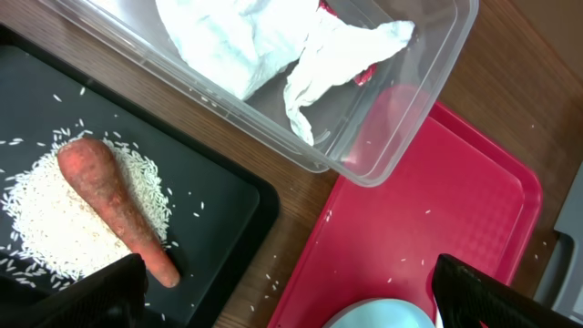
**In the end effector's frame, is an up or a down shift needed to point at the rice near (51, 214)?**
To aim directly at the rice near (51, 214), the end effector must shift, in its own frame, down.

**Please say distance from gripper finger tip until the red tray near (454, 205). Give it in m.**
Around 0.345 meters to the red tray near (454, 205).

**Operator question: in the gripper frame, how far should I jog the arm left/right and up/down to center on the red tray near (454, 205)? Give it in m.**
To center the red tray near (454, 205) on the tool axis, the gripper moves 0.205 meters to the right and 0.138 meters down.

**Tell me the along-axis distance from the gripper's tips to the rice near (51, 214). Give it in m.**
0.128 meters along the approach axis.

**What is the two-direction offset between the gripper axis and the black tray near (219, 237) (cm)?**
You'd move 7.0 centimeters to the left and 11.8 centimeters down.

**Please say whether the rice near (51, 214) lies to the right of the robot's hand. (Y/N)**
N

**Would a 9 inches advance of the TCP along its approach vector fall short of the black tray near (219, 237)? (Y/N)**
N

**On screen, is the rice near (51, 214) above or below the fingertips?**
In the shot, the rice near (51, 214) is above the fingertips.

